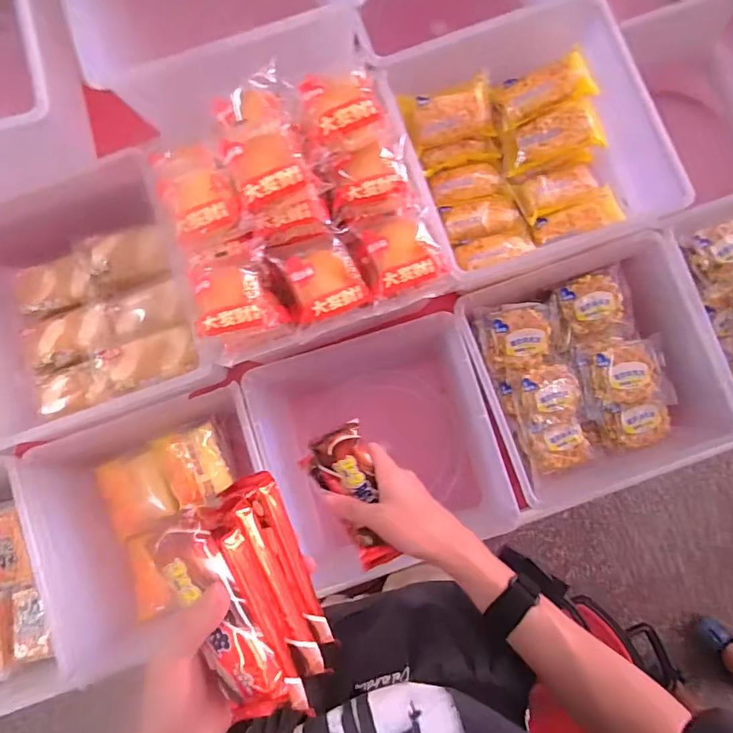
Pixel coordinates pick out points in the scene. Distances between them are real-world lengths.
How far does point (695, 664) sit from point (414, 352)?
1387 millimetres

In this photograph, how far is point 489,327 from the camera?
0.696m

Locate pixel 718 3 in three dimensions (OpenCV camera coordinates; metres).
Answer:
(0.497, -0.508, 0.698)

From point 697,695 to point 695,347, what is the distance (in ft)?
4.219

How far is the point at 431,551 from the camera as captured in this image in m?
0.437

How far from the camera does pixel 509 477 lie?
0.619 m

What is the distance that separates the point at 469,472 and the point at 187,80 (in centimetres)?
60.0

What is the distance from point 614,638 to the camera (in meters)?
1.036

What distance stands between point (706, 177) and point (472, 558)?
35.51 inches

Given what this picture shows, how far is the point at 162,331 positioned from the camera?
2.212 ft

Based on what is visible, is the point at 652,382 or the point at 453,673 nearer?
the point at 453,673

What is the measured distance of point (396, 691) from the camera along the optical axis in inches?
14.25

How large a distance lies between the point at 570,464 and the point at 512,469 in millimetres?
125

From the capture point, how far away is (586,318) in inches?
26.79

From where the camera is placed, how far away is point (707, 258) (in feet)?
2.141

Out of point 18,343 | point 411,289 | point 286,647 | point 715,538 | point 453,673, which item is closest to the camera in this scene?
point 286,647

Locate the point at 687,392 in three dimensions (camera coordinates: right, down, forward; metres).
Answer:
(0.448, 0.037, 0.660)

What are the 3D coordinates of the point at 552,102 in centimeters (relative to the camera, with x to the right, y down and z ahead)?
(24.6, -34.5, 65.7)

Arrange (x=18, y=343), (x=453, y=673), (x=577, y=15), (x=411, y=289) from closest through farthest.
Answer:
(x=453, y=673) < (x=411, y=289) < (x=577, y=15) < (x=18, y=343)

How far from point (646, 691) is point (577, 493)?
14.08 inches

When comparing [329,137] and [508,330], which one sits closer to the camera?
[329,137]

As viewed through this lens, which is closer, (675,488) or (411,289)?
(411,289)

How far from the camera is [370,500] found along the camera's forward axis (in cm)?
47.7
